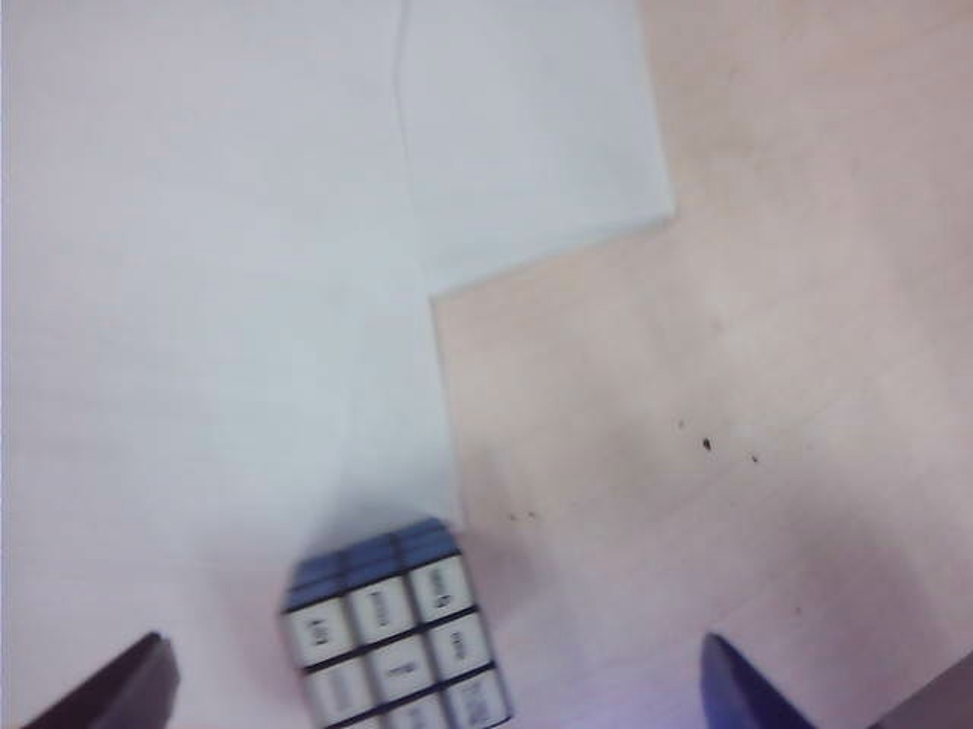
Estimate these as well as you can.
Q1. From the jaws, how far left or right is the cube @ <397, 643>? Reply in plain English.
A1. The side offset from the fingertips to the cube @ <397, 643> works out to 2.3 centimetres to the left.

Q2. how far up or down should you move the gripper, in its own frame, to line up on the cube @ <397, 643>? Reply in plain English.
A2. In the end effector frame, the vertical misalignment between the approach axis and the cube @ <397, 643> is 9.7 centimetres down.

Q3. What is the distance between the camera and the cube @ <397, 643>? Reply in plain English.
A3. In camera coordinates, the cube @ <397, 643> has a depth of 21.1 centimetres.

